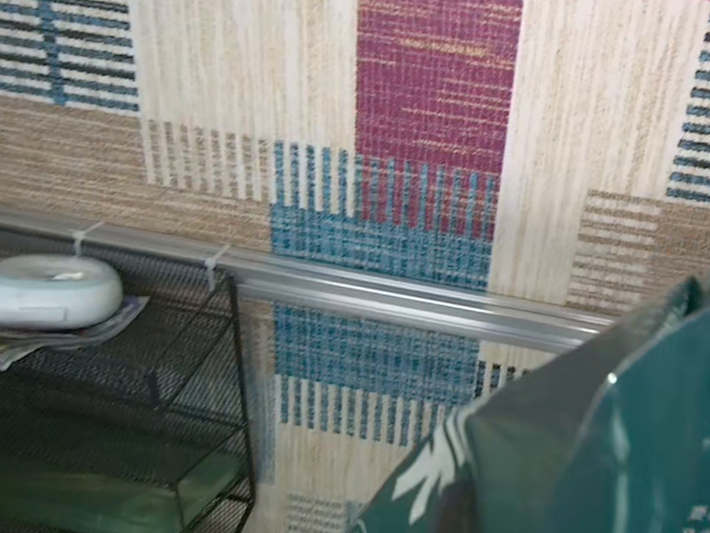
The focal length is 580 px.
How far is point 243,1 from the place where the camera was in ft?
1.623

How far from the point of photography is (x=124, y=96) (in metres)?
0.576

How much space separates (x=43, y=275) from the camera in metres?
0.550

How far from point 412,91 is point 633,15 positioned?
0.614ft

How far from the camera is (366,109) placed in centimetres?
50.4

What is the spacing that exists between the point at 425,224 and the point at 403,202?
0.028 m

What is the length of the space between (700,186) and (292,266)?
37.8cm

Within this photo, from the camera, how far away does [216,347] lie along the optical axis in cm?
66.8

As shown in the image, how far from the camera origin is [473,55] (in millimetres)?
451

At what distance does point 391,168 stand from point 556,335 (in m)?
0.208

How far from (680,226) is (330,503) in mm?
498

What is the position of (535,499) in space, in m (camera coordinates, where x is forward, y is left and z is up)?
(0.087, -0.027, -0.032)

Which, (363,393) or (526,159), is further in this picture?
(363,393)

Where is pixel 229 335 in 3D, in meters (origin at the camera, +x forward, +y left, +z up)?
(0.653, 0.119, -0.062)

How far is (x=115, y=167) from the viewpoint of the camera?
24.29 inches

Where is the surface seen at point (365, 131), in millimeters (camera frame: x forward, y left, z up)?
(515, -13, 112)

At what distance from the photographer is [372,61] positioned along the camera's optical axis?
48.2 centimetres

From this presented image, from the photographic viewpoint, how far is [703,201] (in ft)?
1.455

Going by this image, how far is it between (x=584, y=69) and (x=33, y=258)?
19.37 inches
